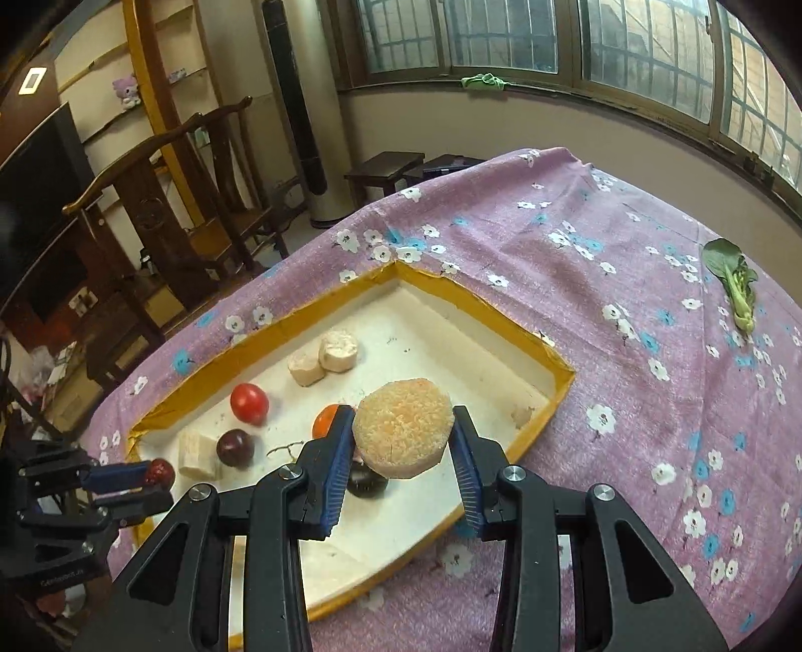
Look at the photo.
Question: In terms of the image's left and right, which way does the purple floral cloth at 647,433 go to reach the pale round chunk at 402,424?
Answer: Left

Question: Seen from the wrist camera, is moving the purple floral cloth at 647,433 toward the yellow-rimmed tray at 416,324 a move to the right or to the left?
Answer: Left

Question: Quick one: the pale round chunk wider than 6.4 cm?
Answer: No

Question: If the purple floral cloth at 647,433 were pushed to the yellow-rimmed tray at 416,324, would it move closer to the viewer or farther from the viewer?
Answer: Farther

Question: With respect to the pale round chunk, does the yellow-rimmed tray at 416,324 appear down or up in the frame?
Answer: Up

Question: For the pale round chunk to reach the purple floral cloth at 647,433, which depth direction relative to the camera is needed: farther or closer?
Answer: Farther

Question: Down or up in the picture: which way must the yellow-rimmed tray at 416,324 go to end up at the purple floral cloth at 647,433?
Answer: Down

